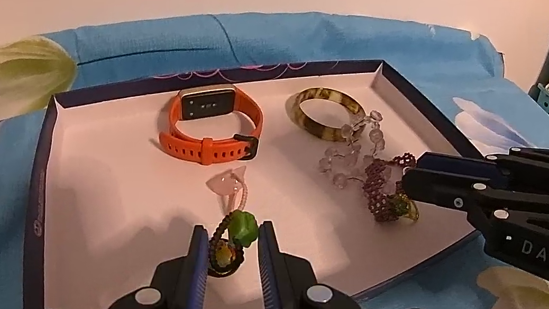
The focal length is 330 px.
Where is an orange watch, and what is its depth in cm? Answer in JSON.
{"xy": [209, 100], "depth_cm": 23.7}
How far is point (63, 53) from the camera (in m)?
0.265
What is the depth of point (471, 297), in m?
0.144
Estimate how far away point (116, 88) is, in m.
0.228
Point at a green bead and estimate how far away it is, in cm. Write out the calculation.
Pixel: (241, 225)
Edge pixels: (240, 245), (246, 212)
Span in pixels = √((246 − 240)² + (245 − 212)²) = 34 px
Actual span ≈ 1.3 cm
Distance = focal length × actual span ÷ span in pixels = 330 × 1.3 ÷ 34 = 12.6 cm
